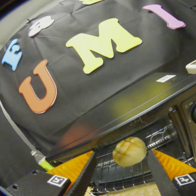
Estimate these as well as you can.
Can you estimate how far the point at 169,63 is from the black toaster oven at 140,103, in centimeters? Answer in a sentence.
As the crow flies, the black toaster oven at 140,103 to the point at 169,63 is 45.2 centimetres.
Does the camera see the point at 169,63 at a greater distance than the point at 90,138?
yes
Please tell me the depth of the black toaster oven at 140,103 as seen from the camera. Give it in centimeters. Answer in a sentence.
The black toaster oven at 140,103 sits 14.0 centimetres from the camera.
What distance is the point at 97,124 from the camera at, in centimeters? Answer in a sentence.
As far as I can tell, the point at 97,124 is 17.2 centimetres from the camera.
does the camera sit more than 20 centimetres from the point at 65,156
no
